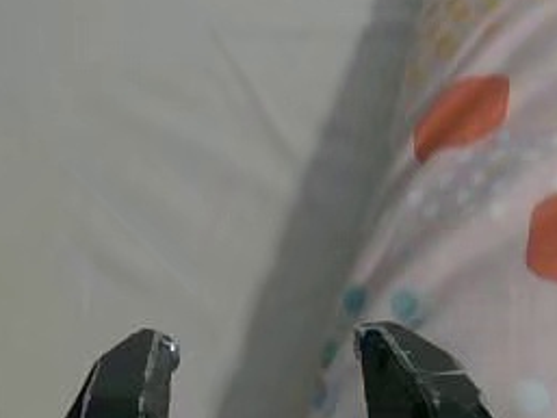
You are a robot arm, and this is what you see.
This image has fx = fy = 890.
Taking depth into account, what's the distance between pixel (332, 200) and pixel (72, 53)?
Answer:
Roughly 24.3 centimetres.
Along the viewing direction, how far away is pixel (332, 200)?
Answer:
58.6 centimetres, roughly.
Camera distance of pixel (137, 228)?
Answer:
That's 57.2 centimetres.
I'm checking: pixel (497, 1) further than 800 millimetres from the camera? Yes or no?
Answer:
no
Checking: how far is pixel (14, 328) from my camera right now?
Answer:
I'd estimate 51.6 centimetres.
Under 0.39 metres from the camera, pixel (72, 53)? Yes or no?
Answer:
no
